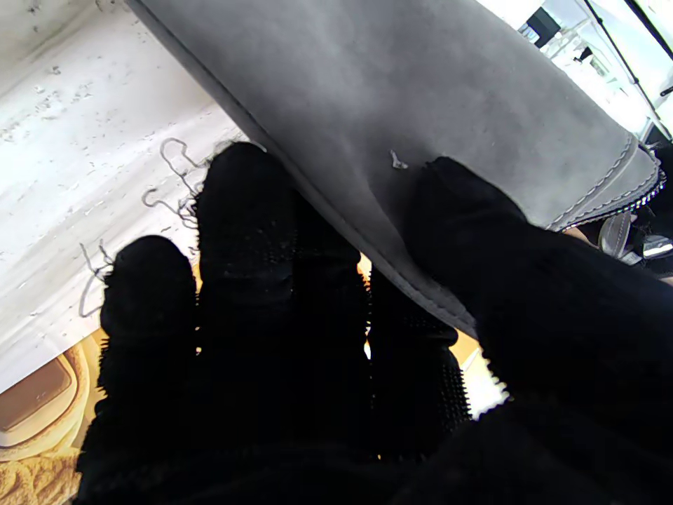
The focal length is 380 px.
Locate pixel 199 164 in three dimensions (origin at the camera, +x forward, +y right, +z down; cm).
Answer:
(29.4, -10.7, -6.9)

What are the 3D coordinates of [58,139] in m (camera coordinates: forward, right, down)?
(0.170, -0.128, -0.052)

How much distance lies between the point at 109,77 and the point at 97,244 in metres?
0.16

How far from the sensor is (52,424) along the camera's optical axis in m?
0.42

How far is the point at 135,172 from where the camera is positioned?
239 mm

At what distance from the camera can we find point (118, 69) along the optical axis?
6.34 inches

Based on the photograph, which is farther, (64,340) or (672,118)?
(672,118)

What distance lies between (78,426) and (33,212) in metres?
0.35

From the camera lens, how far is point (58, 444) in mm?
415

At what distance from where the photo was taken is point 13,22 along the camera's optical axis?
116 millimetres

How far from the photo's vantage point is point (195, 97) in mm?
219

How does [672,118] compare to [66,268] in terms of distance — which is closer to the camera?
[66,268]

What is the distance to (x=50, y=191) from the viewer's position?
195 mm

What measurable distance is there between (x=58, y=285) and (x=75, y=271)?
0.02 meters

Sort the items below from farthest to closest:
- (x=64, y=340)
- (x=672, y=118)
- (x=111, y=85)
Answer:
(x=672, y=118), (x=64, y=340), (x=111, y=85)

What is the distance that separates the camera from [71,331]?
41.4 centimetres

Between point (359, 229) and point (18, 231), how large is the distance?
211 mm

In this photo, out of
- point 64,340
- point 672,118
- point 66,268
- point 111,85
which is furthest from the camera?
point 672,118

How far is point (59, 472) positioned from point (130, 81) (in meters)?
0.44

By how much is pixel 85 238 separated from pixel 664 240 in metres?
0.36

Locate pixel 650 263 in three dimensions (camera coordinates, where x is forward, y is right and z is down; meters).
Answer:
(0.229, 0.183, 0.006)

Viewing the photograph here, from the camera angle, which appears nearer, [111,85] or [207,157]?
[111,85]

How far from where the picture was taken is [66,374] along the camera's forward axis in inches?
17.69
